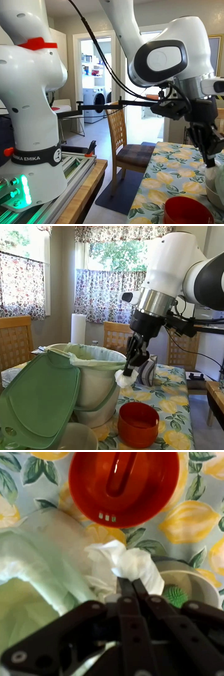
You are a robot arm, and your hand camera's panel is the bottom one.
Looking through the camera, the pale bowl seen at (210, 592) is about 36.8 cm away.
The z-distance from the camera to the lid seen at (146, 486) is 31.6 cm.
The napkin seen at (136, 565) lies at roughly 16.5 cm from the camera.
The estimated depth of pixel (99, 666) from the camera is 8.4 cm.
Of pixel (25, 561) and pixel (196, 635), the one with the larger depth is pixel (25, 561).
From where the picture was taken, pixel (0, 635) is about 35.4 cm away.
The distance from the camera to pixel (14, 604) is 40.7 cm.
